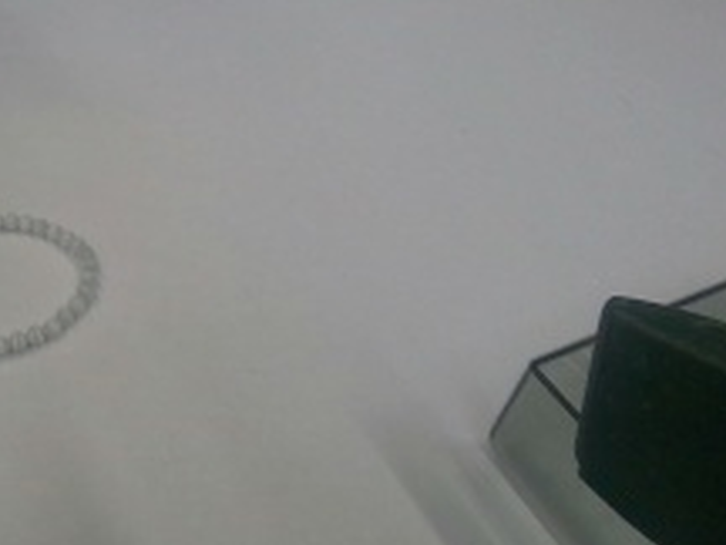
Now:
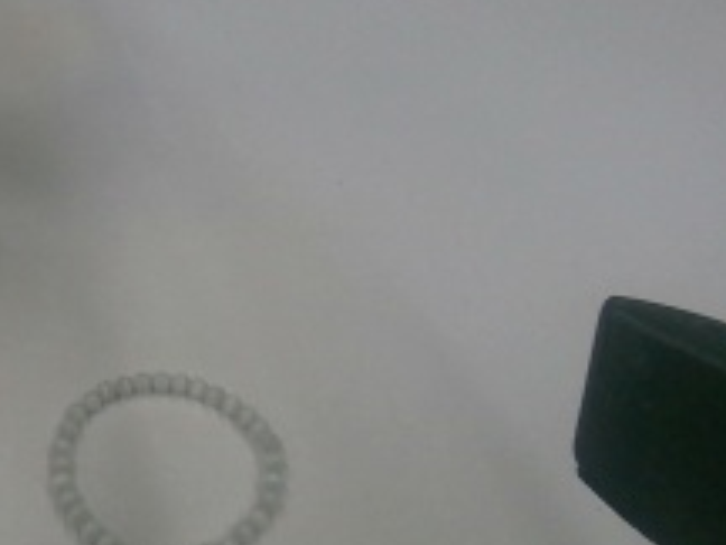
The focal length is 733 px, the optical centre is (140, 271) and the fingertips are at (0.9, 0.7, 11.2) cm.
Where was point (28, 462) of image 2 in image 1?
out of view
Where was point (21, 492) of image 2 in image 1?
out of view
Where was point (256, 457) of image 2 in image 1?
[76, 265]
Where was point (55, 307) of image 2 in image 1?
out of view
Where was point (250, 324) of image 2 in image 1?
[70, 177]
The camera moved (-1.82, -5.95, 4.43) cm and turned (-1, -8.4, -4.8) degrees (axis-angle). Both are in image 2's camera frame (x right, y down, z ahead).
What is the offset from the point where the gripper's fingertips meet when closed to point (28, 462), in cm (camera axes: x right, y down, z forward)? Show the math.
Same point in image 1: out of view, so can't triangulate
Depth ≈ 21.3 cm
Right of the camera = (x − centre x) × depth / focal length = (28 − 140) × 21.3 / 733 = -3.3 cm
Down from the camera = (y − centre y) × depth / focal length = (462 − 271) × 21.3 / 733 = 5.6 cm
Offset = (right, down, depth) − fingertips = (-3.3, 5.6, 21.3) − (0.9, 0.7, 11.2) = (-4.2, 4.9, 10.1) cm
Would closing now pinch that exact spot? no
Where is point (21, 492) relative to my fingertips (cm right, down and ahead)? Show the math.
Same point in image 1: out of view, so can't triangulate
Depth ≈ 20.7 cm
Right of the camera = (x − centre x) × depth / focal length = (21 − 140) × 20.7 / 733 = -3.4 cm
Down from the camera = (y − centre y) × depth / focal length = (492 − 271) × 20.7 / 733 = 6.2 cm
Offset = (right, down, depth) − fingertips = (-3.4, 6.2, 20.7) − (0.9, 0.7, 11.2) = (-4.3, 5.5, 9.5) cm
Would closing now pinch that exact spot? no
